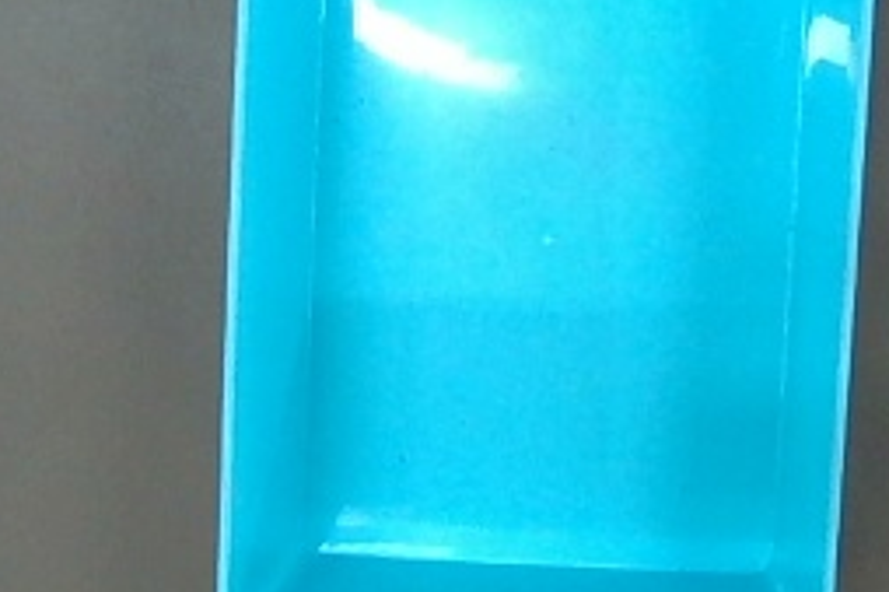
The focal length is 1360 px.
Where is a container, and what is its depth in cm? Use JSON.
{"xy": [551, 117], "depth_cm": 61.7}
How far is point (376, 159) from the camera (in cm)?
61.6
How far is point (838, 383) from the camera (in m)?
0.536
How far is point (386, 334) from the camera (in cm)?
62.1
